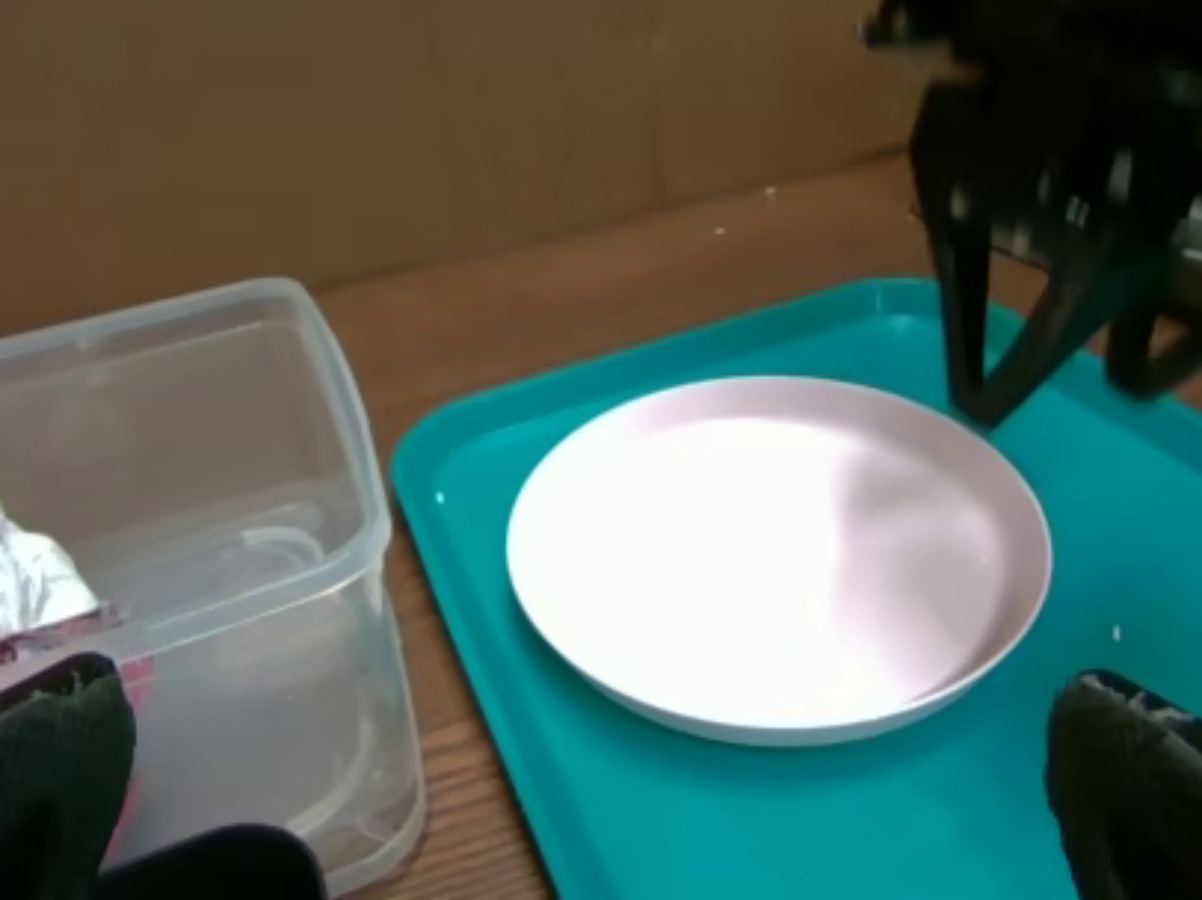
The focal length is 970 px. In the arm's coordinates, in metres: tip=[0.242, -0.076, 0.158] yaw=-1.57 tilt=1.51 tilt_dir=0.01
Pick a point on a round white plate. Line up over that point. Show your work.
Round white plate: pixel (780, 546)
Spot straight below the gripper: below the image
Error right in the image ≈ 0.054 m
Error up in the image ≈ 0.209 m
Image right, in the arm's axes = (cos(yaw), sin(yaw)) = (cos(-1.57), sin(-1.57)) = (0.001, -1.000)
Image up, in the arm's axes = (-sin(yaw), cos(yaw)) = (1.000, 0.001)
Move = error right × image right + error up × image up = 0.054 × (0.001, -1.000) + 0.209 × (1.000, 0.001) = (0.209, -0.054) m
New position = tip + move = (0.242, -0.076) + (0.209, -0.054) = (0.451, -0.130) m
Distance to move = √(0.209² + (-0.054)²) = 0.216 m
Lined up to begin with (within 0.02 m)? 0.216 ≥ 0.02, so no
